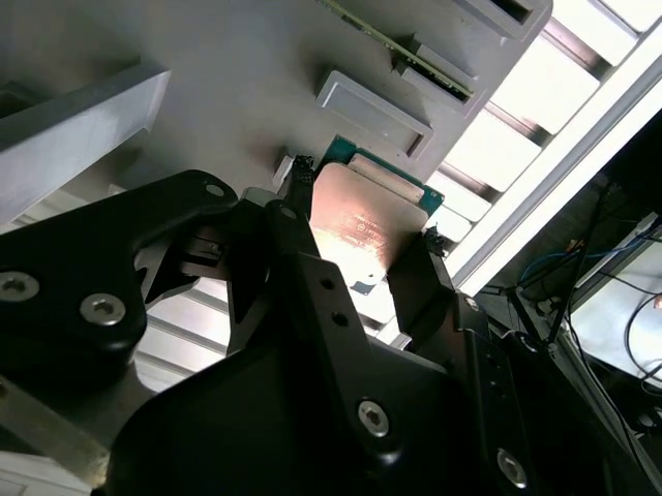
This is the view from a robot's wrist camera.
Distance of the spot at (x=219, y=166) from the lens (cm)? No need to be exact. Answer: 22 cm or so.
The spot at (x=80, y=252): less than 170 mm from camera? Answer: Yes
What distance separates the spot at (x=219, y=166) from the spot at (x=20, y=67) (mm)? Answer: Around 105 mm, point to point.
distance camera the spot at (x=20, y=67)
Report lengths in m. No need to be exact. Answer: Roughly 0.20 m from the viewpoint.
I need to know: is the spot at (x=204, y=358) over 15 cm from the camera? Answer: Yes
